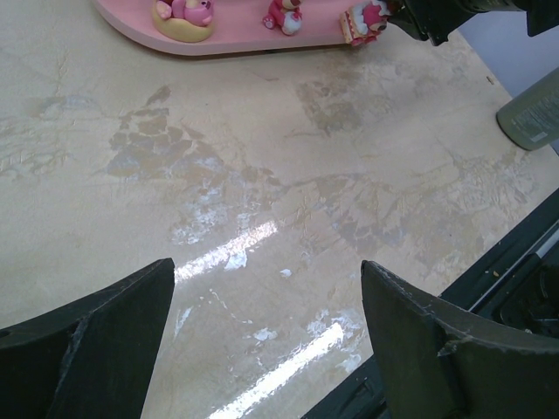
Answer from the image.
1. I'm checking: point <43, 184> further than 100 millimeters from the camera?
Yes.
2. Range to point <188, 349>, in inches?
It's roughly 10.6 inches from the lens.
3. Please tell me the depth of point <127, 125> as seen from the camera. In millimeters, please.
It's roughly 324 millimeters from the lens.
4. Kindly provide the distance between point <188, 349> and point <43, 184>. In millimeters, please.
They're about 182 millimeters apart.
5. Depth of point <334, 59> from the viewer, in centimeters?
Point <334, 59> sits about 45.7 centimeters away.
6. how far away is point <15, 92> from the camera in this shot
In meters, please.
Maybe 0.301 meters.
